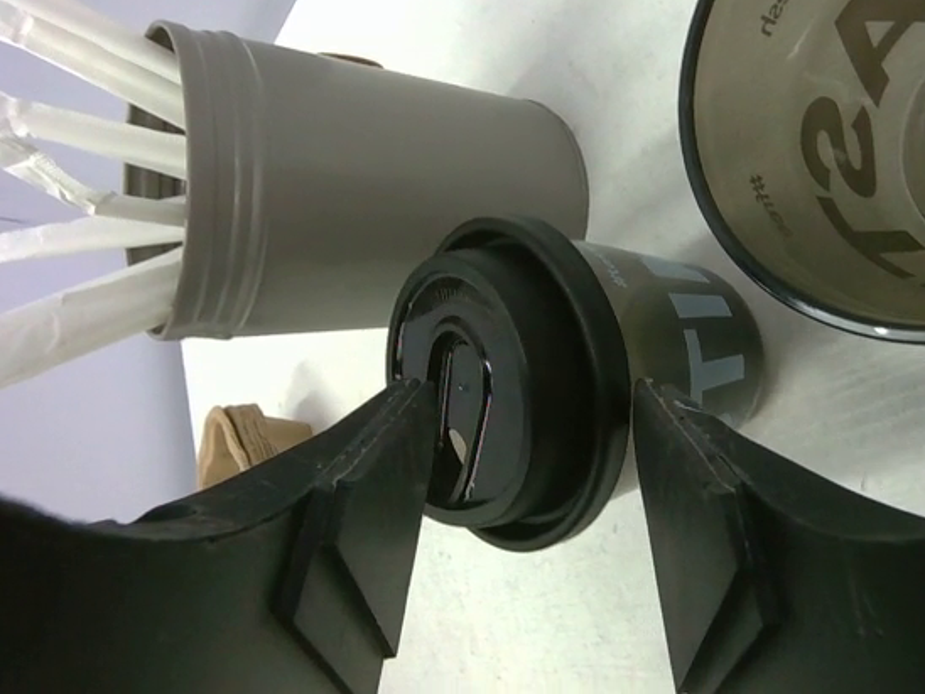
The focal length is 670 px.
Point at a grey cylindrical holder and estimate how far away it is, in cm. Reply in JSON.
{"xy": [335, 169], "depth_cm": 21.3}
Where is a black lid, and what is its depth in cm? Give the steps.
Location: (497, 326)
Edge pixels: (467, 224), (557, 541)
Apparent size = sqrt((557 - 467)^2 + (541 - 224)^2) = 330 px
Physical size: about 8.2 cm
Distance = focal length * physical size / apparent size = 670 * 8.2 / 330 = 16.6 cm
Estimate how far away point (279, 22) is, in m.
0.571
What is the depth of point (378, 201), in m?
0.224
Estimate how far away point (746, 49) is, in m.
0.136
